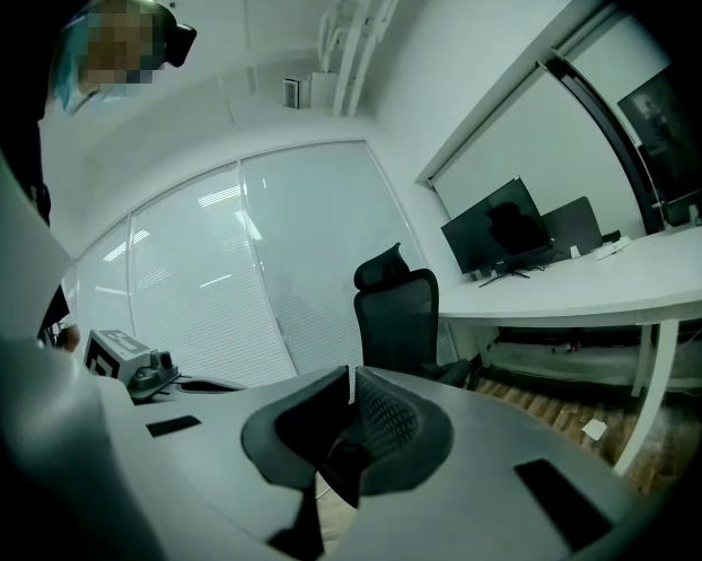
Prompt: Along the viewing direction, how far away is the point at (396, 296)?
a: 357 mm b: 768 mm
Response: b

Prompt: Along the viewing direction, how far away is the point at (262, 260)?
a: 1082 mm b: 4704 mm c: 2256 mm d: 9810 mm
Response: a

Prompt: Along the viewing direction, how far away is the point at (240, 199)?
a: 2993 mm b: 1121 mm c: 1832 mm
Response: b

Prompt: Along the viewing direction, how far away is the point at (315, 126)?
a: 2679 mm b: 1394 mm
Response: b

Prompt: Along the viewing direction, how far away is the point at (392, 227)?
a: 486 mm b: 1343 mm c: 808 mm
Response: b

